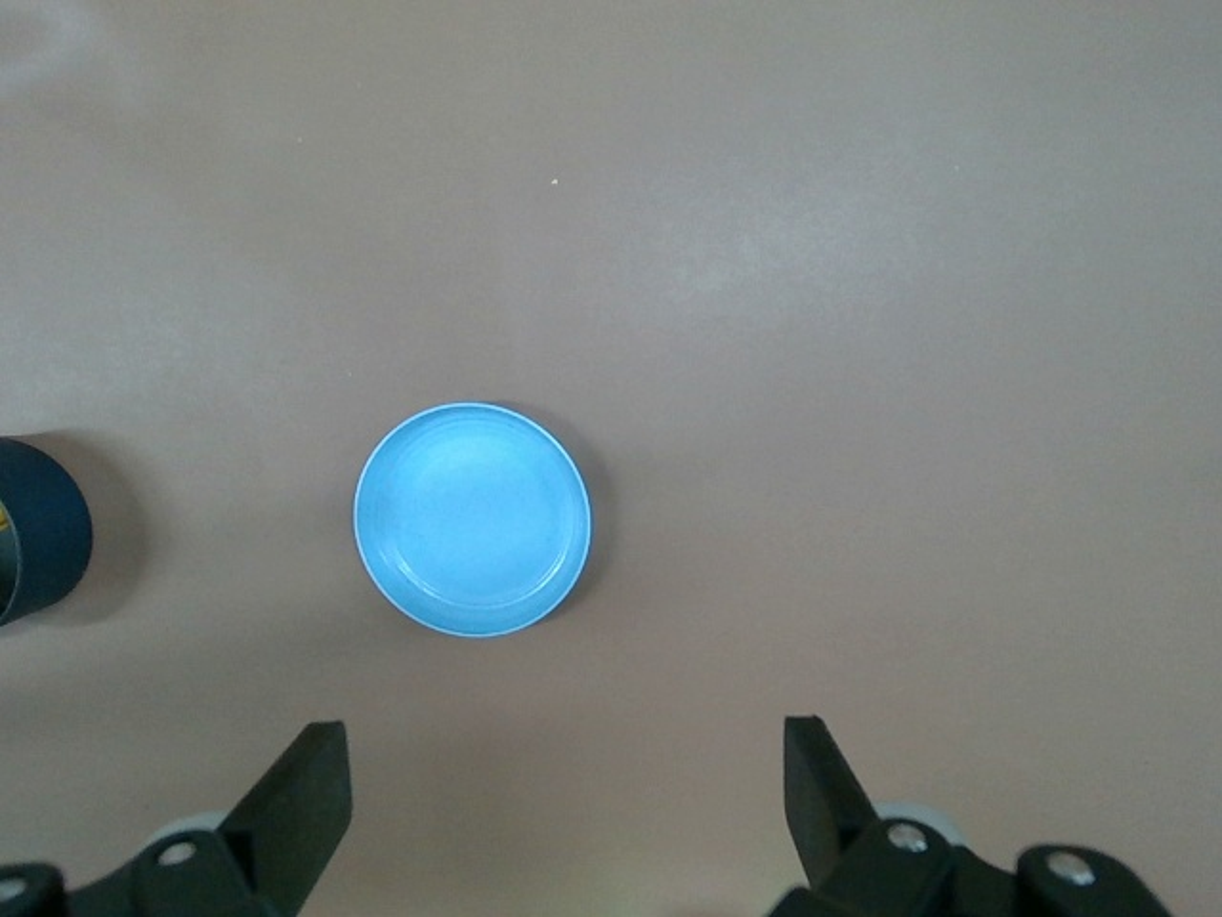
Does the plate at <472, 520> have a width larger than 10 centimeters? yes
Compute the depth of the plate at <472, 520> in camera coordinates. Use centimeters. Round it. 62 centimeters
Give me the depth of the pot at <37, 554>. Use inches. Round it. 23 inches
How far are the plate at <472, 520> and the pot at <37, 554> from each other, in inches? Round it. 14 inches
